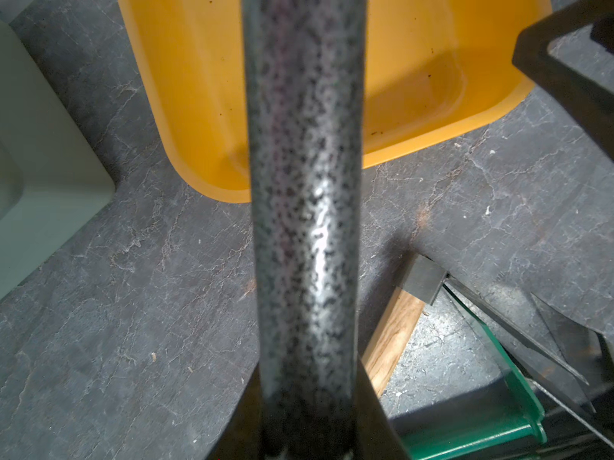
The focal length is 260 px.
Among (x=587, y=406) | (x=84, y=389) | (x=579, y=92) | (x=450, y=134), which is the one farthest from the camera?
(x=84, y=389)

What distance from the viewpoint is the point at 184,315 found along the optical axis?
10.08 inches

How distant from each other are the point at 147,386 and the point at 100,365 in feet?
0.176

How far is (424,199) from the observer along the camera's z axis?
9.05 inches

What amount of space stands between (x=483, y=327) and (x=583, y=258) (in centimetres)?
10.6

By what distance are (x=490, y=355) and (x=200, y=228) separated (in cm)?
29.1

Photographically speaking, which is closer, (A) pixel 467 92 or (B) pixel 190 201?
(A) pixel 467 92

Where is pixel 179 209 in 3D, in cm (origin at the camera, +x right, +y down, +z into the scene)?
(-12.2, -1.9, 24.8)

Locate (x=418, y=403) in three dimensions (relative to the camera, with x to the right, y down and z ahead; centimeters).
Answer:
(10.5, 15.3, 24.4)

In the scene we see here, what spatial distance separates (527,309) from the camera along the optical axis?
9.06 inches

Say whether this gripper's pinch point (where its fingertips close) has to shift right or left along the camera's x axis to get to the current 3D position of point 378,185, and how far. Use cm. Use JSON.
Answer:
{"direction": "right", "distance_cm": 6.4}

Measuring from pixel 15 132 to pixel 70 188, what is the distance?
1.68 inches

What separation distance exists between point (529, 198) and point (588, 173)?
5.1cm

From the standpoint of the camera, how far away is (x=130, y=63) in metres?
0.240

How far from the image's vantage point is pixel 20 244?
199 millimetres

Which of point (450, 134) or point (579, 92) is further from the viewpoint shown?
point (450, 134)

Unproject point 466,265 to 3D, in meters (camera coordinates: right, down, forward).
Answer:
(0.143, 0.030, 0.231)

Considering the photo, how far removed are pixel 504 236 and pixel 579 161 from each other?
84 millimetres

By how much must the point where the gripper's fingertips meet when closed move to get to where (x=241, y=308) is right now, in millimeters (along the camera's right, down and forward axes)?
(-64, 23, 155)

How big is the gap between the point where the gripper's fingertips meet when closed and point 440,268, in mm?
149

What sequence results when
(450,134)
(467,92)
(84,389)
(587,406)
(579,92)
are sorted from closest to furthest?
(579,92), (450,134), (467,92), (587,406), (84,389)

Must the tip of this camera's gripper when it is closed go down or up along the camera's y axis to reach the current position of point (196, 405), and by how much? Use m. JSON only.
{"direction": "down", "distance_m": 0.117}

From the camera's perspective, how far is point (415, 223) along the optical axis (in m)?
0.232

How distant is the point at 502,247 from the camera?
228 millimetres

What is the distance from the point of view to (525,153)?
0.220m

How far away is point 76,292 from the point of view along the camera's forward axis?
263 mm

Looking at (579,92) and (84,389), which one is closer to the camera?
(579,92)
